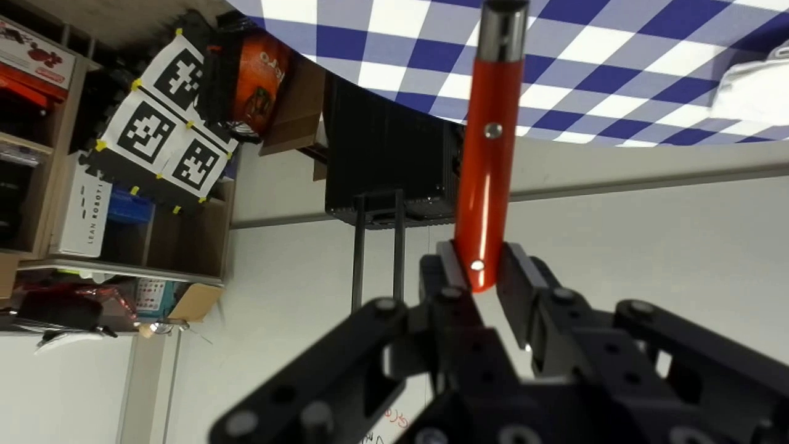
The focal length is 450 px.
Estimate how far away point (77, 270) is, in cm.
145.1
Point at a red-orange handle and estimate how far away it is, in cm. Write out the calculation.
Pixel: (486, 167)
Opposite edges: (461, 171), (510, 177)
Size in pixels = sqrt((510 - 461)^2 + (177 - 171)^2) = 49 px
True size ≈ 1.6 cm
Depth = focal length * true size / size in pixels = 450 * 1.6 / 49 = 14.7 cm
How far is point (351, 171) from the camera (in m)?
1.29
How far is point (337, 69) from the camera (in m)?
0.42
